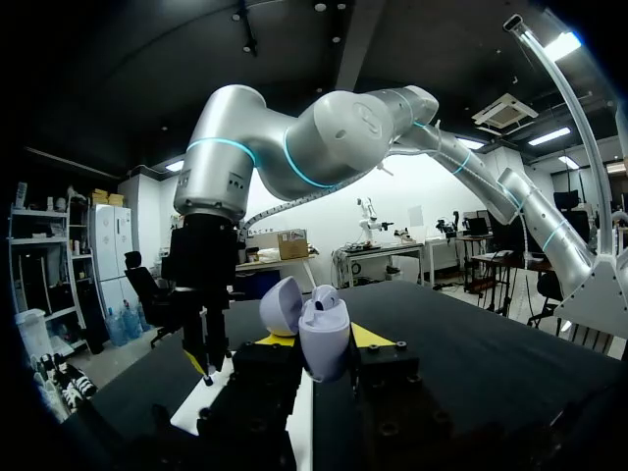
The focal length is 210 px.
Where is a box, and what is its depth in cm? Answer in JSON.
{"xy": [292, 240], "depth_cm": 245.1}
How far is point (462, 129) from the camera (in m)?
2.864
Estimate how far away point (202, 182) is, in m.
0.179
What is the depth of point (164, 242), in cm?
289.4
